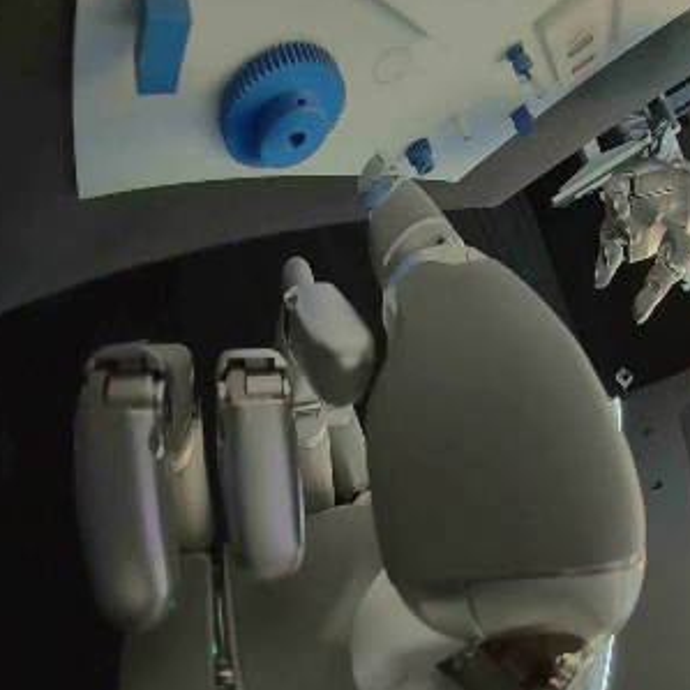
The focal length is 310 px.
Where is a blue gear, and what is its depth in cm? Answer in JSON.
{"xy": [280, 107], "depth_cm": 11.3}
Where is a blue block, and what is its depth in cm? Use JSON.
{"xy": [153, 56], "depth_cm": 5.7}
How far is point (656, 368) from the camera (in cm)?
228.9
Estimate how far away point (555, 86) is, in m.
0.25
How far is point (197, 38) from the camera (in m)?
0.08
